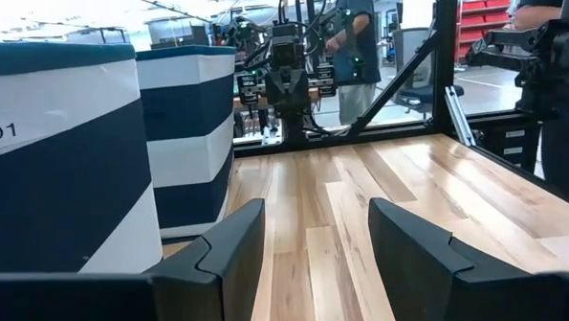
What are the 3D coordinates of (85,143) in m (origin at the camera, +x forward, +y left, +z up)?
(0.152, 0.097, 0.008)

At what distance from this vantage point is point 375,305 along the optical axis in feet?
0.968

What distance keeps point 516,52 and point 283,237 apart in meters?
0.804

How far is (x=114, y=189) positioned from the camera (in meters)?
0.182

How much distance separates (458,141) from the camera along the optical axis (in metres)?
0.682

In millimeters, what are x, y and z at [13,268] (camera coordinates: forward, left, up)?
(113, 97, -39)

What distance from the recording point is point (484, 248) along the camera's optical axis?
13.69 inches

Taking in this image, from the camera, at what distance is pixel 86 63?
15.1cm

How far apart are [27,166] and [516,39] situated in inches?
39.31

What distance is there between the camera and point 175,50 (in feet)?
1.131

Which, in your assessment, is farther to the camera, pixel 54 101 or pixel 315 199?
pixel 315 199

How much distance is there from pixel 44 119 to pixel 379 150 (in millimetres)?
640

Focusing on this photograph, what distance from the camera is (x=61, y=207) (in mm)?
136

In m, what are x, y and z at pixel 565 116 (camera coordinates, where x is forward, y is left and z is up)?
(0.721, -0.676, 0.106)

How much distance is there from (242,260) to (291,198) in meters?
0.456

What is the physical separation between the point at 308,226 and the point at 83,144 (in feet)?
1.100

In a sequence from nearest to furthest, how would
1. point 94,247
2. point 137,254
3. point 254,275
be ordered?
point 254,275 → point 94,247 → point 137,254

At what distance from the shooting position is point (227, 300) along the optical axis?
0.066 metres

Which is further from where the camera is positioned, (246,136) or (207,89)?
(246,136)

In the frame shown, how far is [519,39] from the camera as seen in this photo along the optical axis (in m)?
0.758

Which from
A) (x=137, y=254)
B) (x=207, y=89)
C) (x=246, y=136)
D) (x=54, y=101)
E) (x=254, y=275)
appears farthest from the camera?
(x=246, y=136)

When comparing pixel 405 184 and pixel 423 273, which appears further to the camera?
pixel 405 184

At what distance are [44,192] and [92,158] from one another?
38 mm
